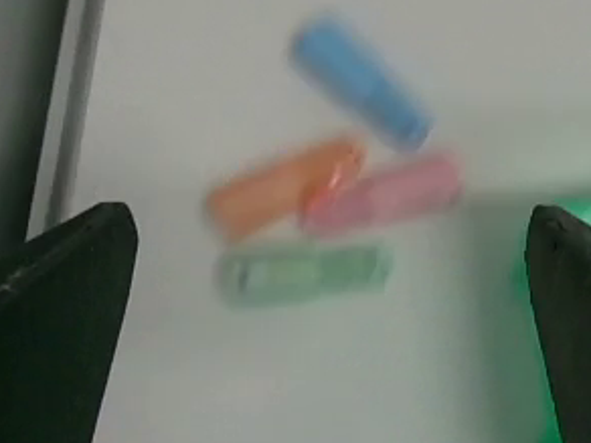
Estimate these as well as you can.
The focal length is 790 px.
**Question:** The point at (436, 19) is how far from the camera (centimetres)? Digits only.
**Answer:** 40.9

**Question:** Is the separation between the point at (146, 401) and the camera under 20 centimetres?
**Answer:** no

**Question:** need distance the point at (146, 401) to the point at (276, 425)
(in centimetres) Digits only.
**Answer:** 6.8

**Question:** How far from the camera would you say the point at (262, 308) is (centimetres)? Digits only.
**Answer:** 41.9

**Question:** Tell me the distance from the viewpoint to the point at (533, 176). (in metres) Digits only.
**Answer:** 0.404

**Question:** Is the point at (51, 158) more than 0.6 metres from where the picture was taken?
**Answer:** no

